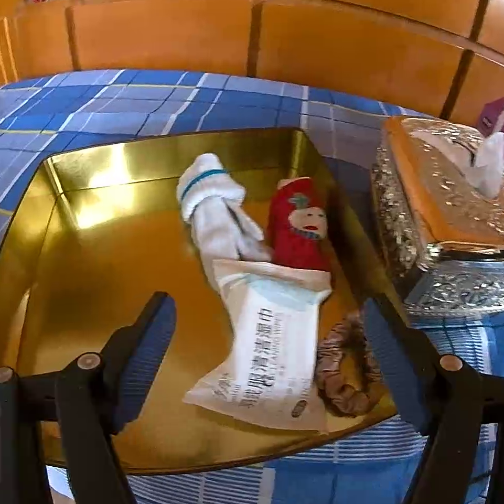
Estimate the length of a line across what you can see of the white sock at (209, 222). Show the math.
Real size ~ 4.8 cm
Edges: (189, 231), (242, 208)
Size in the image = sqrt((242 - 189)**2 + (231 - 208)**2) = 58 px
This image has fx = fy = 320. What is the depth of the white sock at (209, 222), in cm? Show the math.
Distance = focal length * real size / size in the image = 320 * 4.8 / 58 = 26.5 cm
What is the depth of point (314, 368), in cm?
17.8
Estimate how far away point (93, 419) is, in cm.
5.1
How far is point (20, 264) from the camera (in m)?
0.210
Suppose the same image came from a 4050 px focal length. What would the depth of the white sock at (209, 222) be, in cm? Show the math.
Distance = focal length * real size / size in the image = 4050 * 4.8 / 58 = 335.2 cm
